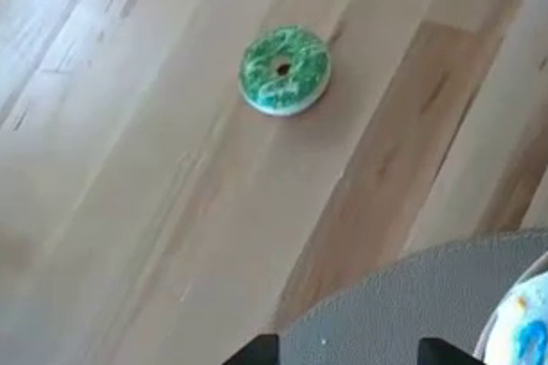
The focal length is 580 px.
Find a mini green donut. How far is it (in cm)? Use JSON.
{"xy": [284, 78], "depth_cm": 29.6}
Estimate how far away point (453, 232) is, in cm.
26.8
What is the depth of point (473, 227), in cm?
26.6
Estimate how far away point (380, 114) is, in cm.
29.6
